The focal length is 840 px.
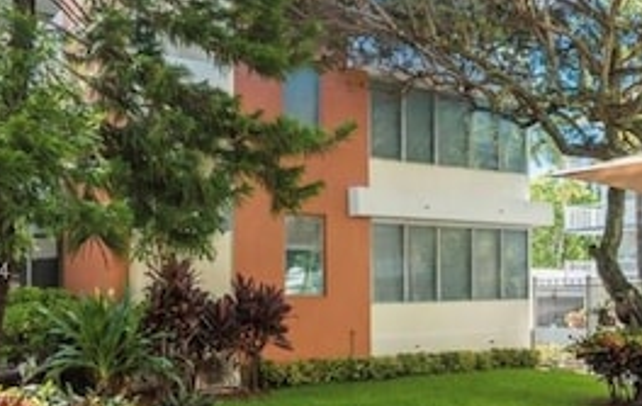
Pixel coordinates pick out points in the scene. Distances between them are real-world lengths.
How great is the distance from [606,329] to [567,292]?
25.3 feet

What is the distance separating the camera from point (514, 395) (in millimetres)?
11741

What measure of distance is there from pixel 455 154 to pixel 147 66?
412 inches

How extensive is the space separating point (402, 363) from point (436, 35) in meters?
5.68

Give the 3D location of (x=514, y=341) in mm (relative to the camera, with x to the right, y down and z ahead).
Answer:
(3850, 2759, 16144)

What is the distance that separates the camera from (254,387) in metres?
12.5

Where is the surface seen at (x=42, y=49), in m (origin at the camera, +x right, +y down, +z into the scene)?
(-1.51, -0.84, 5.15)

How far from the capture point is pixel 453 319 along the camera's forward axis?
15.4m

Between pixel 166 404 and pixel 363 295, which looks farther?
pixel 363 295

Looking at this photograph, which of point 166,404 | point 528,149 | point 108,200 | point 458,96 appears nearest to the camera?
point 108,200

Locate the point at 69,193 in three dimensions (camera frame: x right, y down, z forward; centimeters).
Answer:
(-136, -4, 501)

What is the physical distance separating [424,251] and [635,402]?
5.98 metres

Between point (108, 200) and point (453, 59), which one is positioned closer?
point (108, 200)

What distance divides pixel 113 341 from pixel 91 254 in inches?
291

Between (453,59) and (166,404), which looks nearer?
(166,404)

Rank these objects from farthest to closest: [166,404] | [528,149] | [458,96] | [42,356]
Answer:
[528,149] > [458,96] > [42,356] > [166,404]

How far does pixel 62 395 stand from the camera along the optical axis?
7.56 m

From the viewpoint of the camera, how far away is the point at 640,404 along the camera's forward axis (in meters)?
9.62

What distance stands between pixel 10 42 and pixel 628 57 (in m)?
8.46

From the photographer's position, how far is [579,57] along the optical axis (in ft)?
36.1

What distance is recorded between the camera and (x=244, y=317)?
1182 cm

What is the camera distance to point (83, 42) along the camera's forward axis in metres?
6.13

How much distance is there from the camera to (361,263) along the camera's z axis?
14.3 metres
